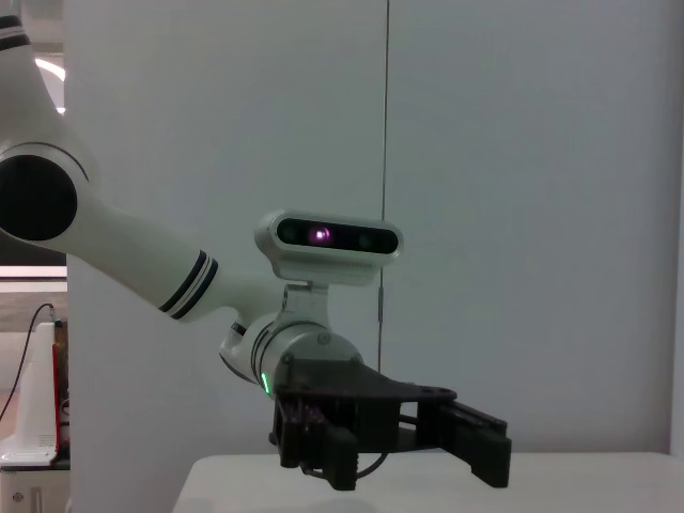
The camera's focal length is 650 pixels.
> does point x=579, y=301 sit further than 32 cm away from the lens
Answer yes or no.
yes
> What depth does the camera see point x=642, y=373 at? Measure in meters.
0.742 m
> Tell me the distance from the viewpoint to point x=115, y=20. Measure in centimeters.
65.7 cm
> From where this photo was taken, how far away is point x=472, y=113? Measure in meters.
0.694 m
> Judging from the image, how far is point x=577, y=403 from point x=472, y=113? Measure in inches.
13.7 in
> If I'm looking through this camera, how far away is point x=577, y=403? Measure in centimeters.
74.3 cm
